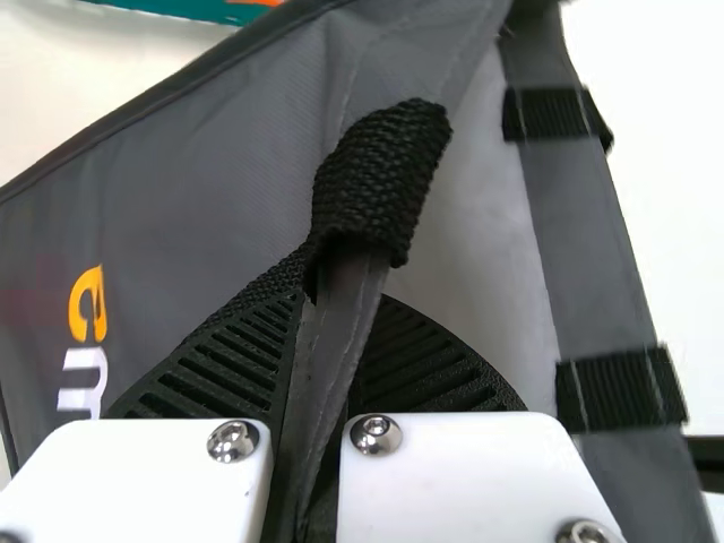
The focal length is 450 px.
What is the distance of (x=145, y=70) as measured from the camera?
0.482 m

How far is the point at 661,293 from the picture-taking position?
0.359 meters

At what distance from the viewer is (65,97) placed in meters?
0.438

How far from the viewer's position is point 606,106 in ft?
1.240

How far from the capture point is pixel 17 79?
0.425m

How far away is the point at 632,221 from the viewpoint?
0.370 m

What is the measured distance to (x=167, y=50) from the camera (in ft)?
1.641

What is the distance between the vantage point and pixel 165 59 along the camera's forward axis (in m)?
0.496

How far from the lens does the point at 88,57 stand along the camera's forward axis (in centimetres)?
46.0

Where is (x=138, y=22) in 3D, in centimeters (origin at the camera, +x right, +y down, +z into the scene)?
(-25.3, -28.0, 49.5)

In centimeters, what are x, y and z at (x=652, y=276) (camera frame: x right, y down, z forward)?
(23.8, 0.5, 36.3)
